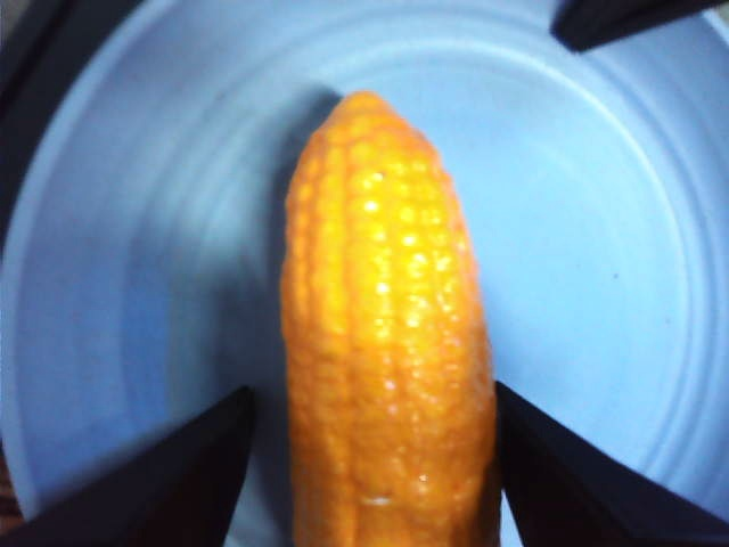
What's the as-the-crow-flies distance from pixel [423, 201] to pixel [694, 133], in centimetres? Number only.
9.6
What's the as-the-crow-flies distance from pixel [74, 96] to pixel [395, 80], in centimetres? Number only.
7.1
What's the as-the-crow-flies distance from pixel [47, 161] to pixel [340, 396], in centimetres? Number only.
6.9
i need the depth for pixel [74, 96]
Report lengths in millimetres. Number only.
96
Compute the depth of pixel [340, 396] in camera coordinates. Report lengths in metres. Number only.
0.096
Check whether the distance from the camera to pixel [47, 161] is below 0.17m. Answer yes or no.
yes
